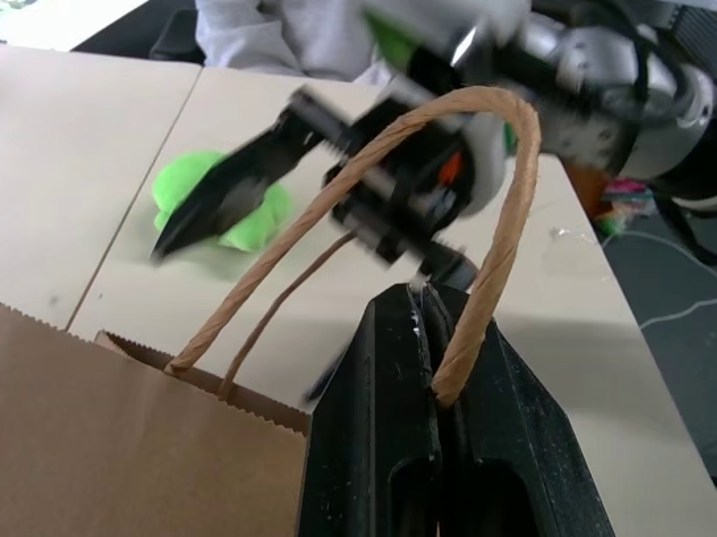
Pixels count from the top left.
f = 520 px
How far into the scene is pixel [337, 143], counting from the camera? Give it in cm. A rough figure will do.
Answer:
20 cm.
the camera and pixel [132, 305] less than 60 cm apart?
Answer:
Yes.
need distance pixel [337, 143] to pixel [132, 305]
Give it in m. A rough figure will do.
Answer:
0.22 m.
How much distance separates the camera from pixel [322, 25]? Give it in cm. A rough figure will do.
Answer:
79 cm.
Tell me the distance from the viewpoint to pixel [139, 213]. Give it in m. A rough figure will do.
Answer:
0.41 m.
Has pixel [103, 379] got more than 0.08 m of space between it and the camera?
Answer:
Yes.
